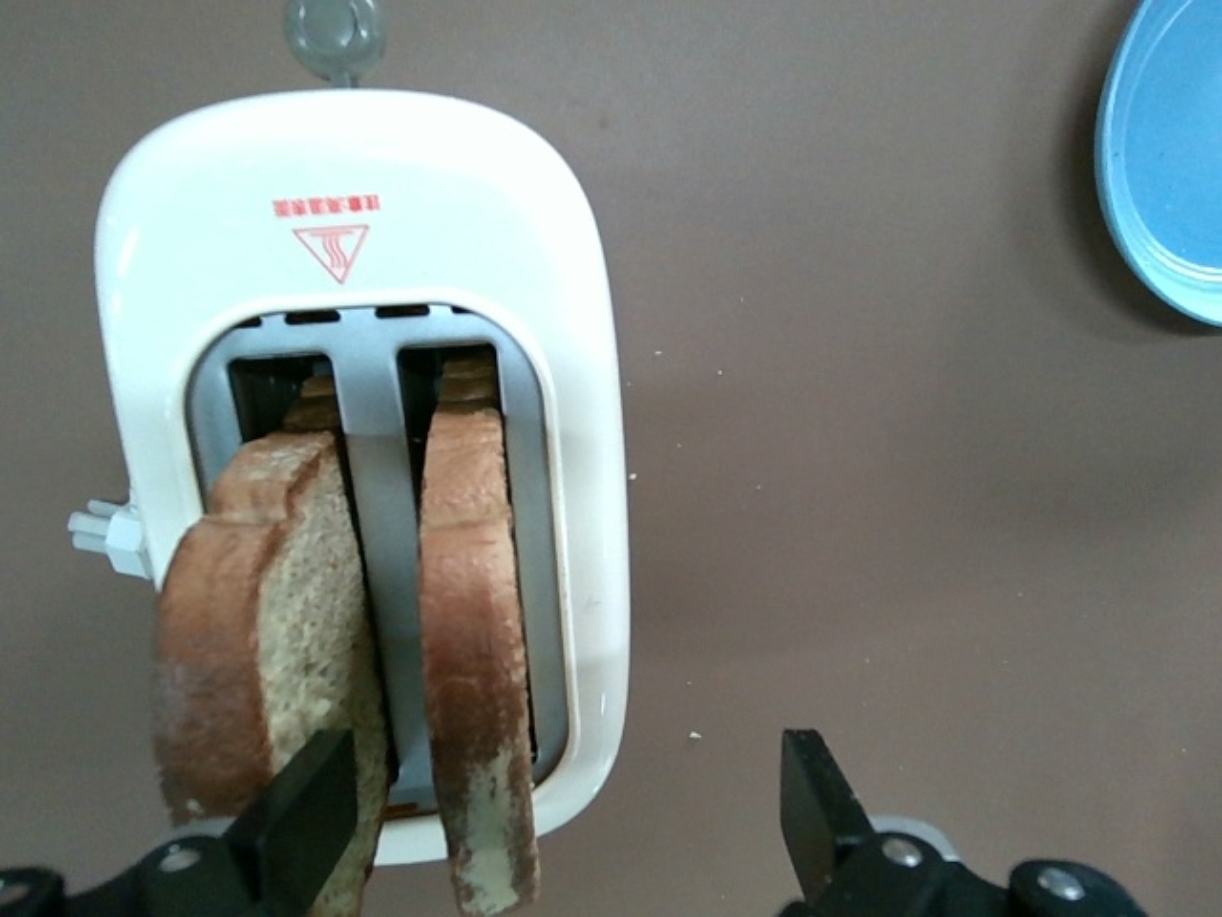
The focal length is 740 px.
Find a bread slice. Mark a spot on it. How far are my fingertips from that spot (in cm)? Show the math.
Where the fingertips would meet: pixel (571, 746), depth ~ 16.4 cm
Bread slice: pixel (474, 631), depth ~ 13.1 cm
Forward = object depth - fingertip depth = 13.1 - 16.4 = -3.3 cm
Right of the fingertips ~ -1.5 cm
Down from the fingertips ~ -3.3 cm
Total distance = sqrt(forward**2 + right**2 + down**2) = sqrt((-3.3)**2 + (-1.5)**2 + (-3.3)**2) = 4.9 cm
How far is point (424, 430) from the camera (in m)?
0.203
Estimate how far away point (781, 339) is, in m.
0.362
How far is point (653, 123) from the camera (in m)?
0.328
